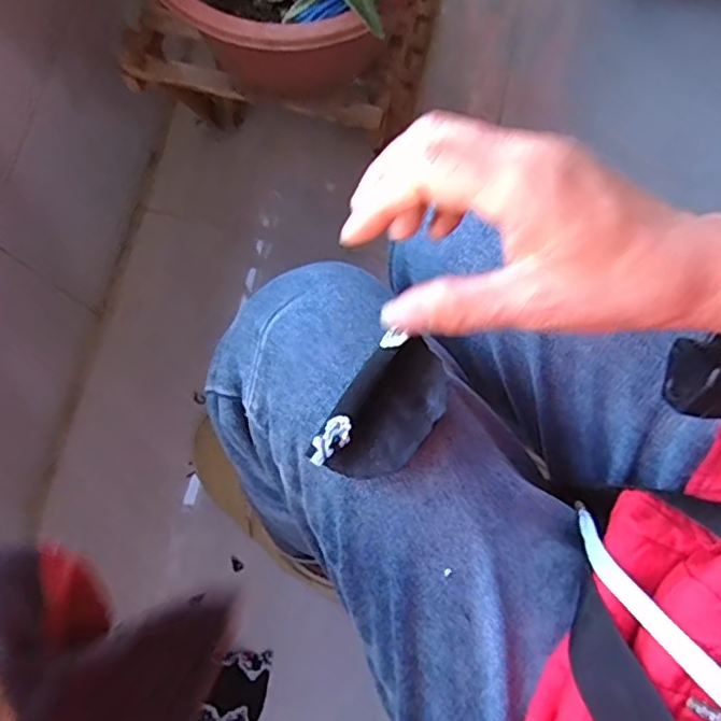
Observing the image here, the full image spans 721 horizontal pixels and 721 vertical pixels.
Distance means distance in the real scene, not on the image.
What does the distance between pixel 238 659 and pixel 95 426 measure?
0.328 metres

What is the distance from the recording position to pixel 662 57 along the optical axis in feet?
3.490

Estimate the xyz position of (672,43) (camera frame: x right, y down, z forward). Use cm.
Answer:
(51.0, -51.9, 103.6)

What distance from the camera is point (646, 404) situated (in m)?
0.352

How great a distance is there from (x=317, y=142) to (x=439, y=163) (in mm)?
694

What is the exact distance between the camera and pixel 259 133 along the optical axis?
0.870 metres

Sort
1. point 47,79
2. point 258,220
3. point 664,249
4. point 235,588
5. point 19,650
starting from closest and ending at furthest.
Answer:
point 19,650 < point 664,249 < point 47,79 < point 235,588 < point 258,220

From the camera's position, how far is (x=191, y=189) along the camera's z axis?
0.866 metres

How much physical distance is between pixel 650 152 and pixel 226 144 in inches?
32.35

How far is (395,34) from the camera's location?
608 mm

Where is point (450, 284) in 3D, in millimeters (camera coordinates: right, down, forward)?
(34, -29, 240)

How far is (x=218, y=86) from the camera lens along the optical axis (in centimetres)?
59.3

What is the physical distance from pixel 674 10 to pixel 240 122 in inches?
27.63

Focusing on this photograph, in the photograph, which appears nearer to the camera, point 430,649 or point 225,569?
point 430,649

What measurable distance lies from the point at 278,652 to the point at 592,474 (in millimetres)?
482

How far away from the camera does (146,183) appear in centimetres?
84.3

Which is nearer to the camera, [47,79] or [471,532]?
[471,532]

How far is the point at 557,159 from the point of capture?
21.9cm

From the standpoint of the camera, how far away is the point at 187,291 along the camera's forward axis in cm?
83.3

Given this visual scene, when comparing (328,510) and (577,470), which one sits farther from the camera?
(577,470)

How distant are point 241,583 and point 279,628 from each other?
67 millimetres

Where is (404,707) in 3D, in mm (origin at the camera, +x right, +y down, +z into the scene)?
(23, 183, 333)

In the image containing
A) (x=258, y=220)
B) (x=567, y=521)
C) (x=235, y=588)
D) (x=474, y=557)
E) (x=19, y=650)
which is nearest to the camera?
(x=19, y=650)
